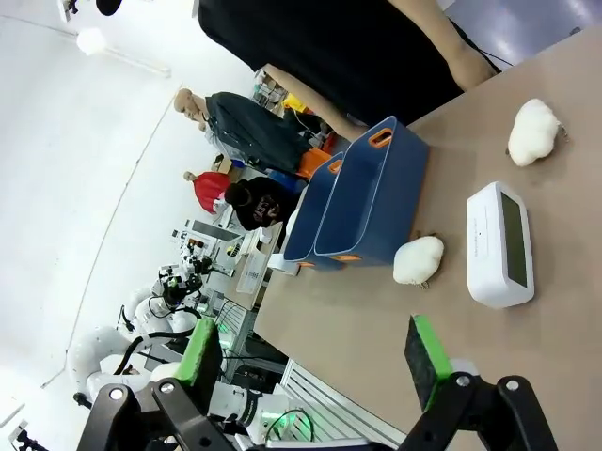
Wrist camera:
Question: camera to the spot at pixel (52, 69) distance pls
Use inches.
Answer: Its depth is about 150.0 in.

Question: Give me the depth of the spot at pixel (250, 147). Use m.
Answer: The spot at pixel (250, 147) sits about 2.200 m away.

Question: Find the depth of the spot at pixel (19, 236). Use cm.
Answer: It's roughly 355.9 cm from the lens.

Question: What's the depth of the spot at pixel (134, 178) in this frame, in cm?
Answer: Close to 445.1 cm.

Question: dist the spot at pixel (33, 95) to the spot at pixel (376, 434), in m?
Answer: Roughly 5.743 m in a straight line.

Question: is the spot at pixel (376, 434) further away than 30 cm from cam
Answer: Yes

